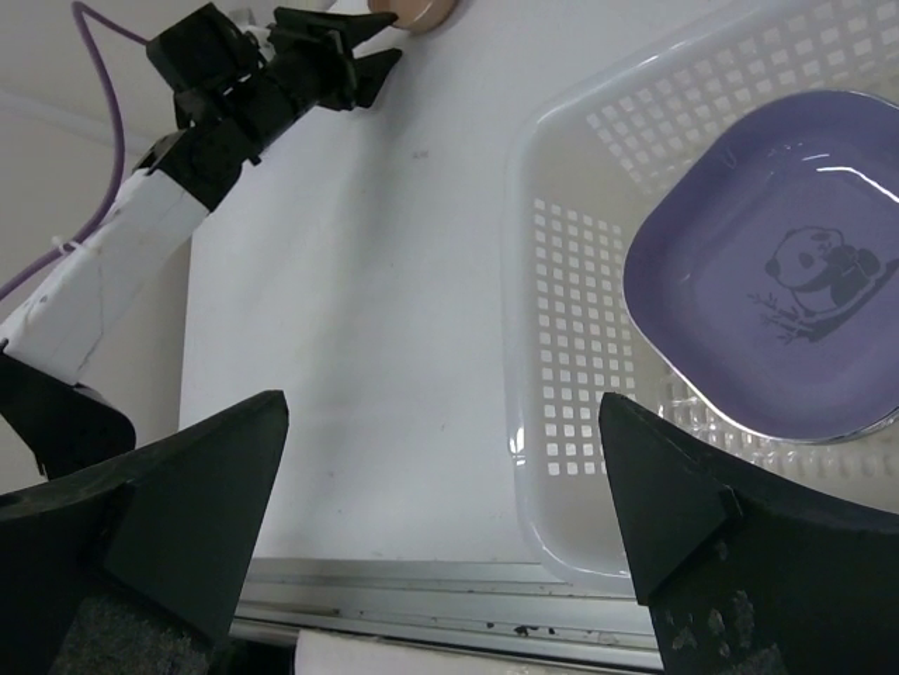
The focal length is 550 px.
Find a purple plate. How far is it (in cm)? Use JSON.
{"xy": [763, 280], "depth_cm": 28.2}
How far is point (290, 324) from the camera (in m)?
0.667
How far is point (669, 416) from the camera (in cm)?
34.5
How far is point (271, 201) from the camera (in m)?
0.752
